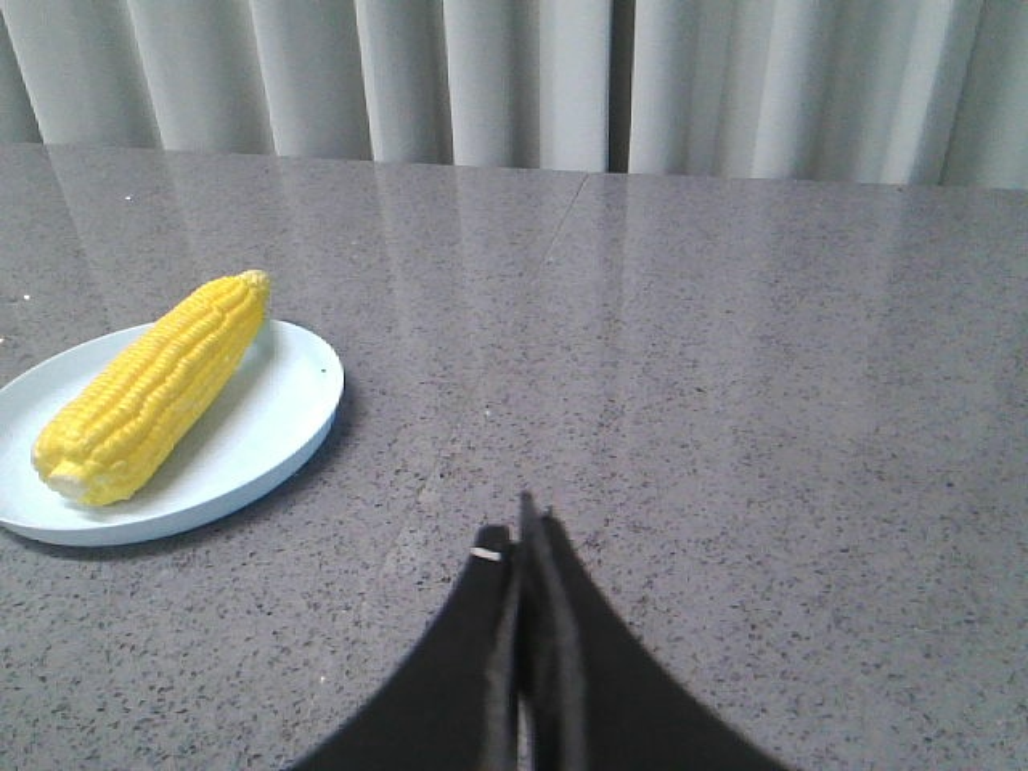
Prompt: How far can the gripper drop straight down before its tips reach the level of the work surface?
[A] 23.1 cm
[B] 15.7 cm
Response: [B] 15.7 cm

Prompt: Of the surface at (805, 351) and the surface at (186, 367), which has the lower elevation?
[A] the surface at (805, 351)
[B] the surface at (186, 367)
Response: [A] the surface at (805, 351)

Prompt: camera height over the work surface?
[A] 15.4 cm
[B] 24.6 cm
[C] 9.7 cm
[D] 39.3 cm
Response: [B] 24.6 cm

